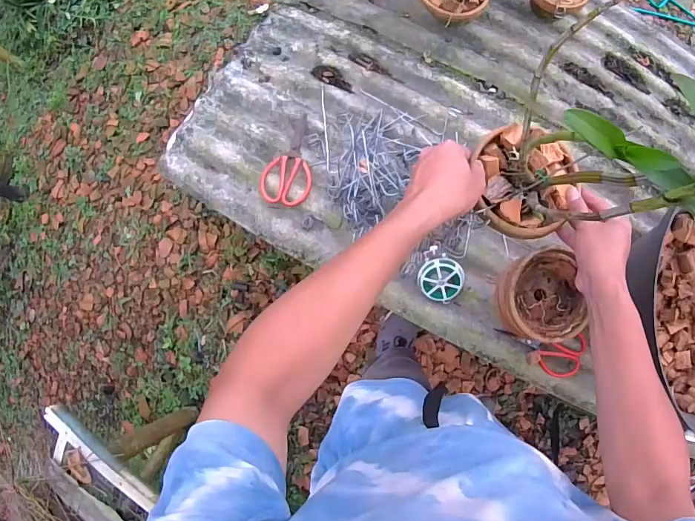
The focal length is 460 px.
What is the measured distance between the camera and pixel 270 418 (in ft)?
1.153

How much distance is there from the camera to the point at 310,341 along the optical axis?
15.11 inches

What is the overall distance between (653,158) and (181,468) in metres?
0.425

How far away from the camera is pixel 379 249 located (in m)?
0.422

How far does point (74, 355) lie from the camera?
1.450m

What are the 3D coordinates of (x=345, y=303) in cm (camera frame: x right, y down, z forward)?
(-0.2, 3.9, 40.7)

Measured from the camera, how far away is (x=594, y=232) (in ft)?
1.474

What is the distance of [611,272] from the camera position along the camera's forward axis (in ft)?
1.391

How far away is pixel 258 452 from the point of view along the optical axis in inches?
11.57

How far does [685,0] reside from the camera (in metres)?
1.334

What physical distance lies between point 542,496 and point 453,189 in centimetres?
31.6

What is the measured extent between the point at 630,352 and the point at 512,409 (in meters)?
1.050

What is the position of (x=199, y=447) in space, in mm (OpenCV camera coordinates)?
(-111, 131, 296)

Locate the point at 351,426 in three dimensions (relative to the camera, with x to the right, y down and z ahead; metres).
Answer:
(0.000, 0.217, 0.572)

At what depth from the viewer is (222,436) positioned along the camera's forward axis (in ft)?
0.986
